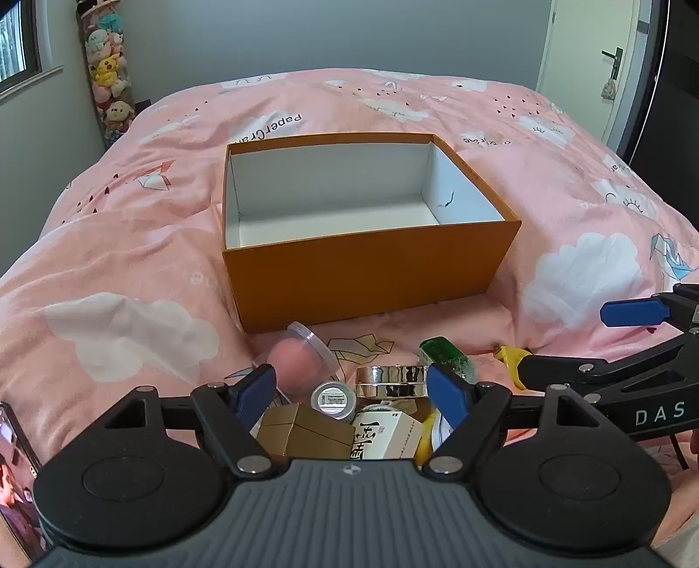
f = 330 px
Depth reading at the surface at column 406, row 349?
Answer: 35.0 centimetres.
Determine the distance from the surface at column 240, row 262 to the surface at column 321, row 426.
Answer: 14.4 centimetres.
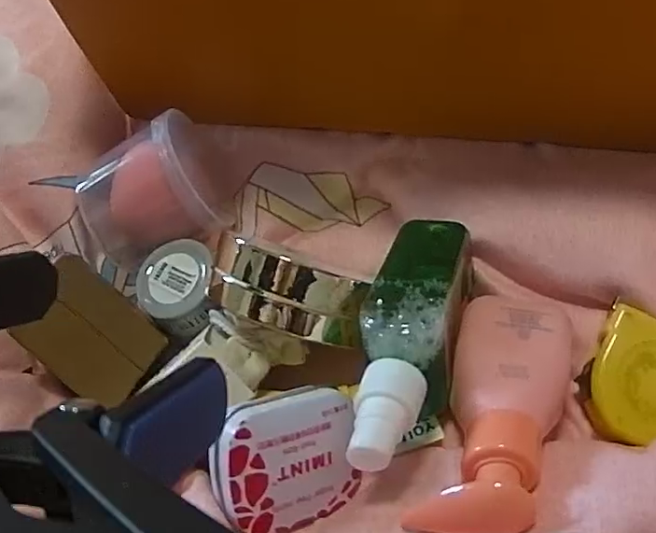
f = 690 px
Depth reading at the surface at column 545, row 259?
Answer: 28.5 centimetres.
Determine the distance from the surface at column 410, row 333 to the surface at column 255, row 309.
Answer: 6.5 centimetres.
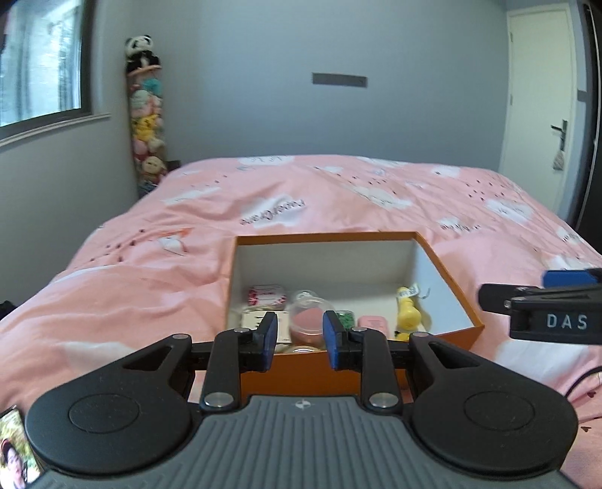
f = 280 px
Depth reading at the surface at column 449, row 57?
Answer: 174.1 centimetres.
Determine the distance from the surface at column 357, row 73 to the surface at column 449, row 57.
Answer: 88.9 centimetres.
